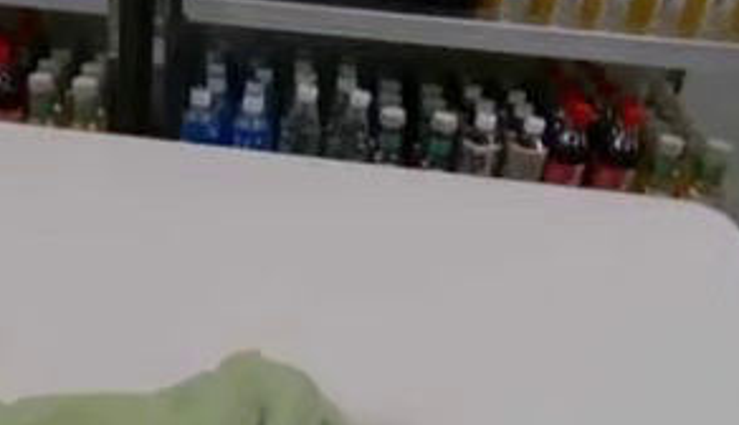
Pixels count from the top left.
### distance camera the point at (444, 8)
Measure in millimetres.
1295

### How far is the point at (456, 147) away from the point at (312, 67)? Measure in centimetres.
29.8

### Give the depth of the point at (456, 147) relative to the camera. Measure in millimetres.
1370

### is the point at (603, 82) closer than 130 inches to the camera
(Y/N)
Y

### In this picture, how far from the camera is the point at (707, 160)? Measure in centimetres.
139.8

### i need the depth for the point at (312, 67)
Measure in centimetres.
148.0

